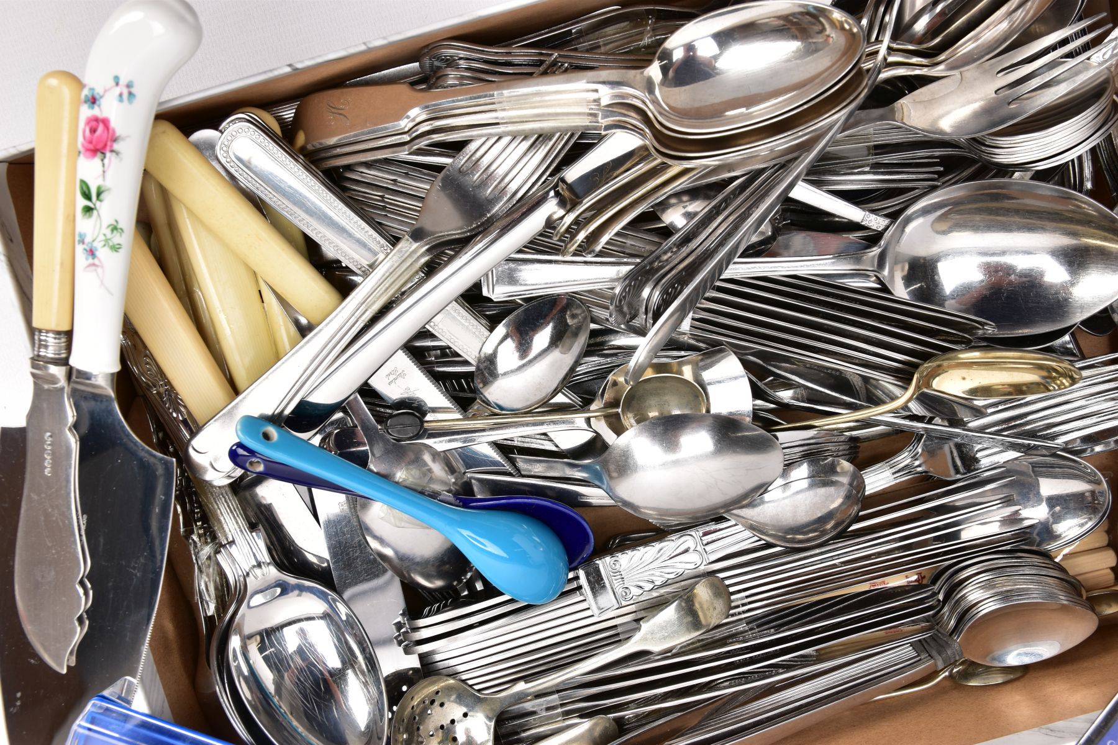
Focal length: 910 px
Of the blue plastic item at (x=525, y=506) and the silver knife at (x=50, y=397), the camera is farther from the blue plastic item.
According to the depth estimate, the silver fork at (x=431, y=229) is 318 millimeters from the camera.
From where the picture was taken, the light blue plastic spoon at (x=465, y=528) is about 324 millimeters away.
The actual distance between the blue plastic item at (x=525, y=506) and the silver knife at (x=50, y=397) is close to 164 millimeters.
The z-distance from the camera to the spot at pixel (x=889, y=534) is 372 millimeters.
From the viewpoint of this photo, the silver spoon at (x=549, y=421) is 339 millimeters away.
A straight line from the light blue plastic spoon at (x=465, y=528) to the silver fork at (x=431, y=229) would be 106 millimeters long.
